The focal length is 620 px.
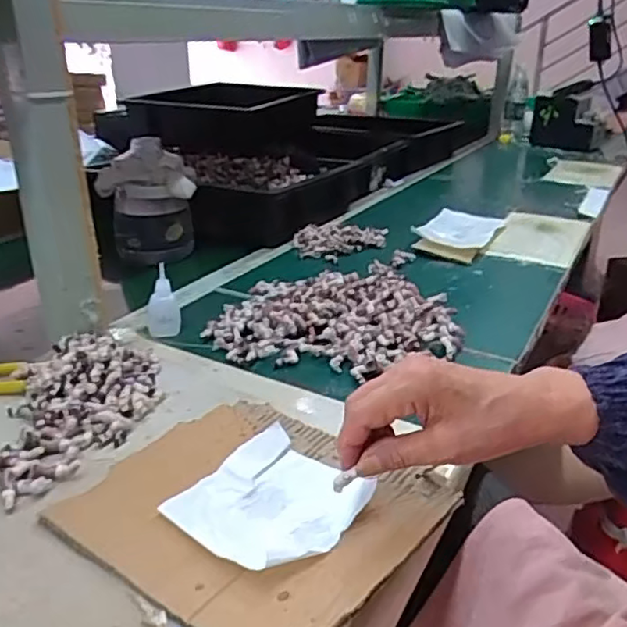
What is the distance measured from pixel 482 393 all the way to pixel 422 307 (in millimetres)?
358

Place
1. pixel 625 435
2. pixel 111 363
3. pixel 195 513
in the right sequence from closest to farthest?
pixel 625 435 → pixel 195 513 → pixel 111 363

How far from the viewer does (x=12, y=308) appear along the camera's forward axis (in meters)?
1.088

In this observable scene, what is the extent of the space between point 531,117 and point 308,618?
6.028ft

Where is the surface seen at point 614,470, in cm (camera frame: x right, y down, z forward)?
(18.3, 9.6, 38.0)

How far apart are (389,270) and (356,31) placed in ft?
1.685

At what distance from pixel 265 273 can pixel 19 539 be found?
53.6 centimetres

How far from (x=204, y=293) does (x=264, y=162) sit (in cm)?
44.5

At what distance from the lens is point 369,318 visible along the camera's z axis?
2.293 feet

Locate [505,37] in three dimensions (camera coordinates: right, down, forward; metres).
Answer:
(0.591, -0.850, 1.895)

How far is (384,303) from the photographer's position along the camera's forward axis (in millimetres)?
729

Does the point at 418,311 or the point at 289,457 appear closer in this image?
the point at 289,457

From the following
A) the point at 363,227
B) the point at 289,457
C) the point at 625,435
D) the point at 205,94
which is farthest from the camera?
the point at 205,94

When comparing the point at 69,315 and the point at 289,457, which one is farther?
the point at 69,315

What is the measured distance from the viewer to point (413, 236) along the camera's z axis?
39.38 inches

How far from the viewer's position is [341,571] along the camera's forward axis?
0.373 metres

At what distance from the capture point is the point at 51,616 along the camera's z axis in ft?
1.193

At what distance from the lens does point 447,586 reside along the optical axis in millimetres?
482

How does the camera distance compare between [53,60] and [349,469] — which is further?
[53,60]

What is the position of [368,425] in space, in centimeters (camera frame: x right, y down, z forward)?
(3.5, 7.0, 38.8)

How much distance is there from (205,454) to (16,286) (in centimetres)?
72.1

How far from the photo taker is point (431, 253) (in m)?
0.948

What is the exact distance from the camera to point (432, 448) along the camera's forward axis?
0.381 metres
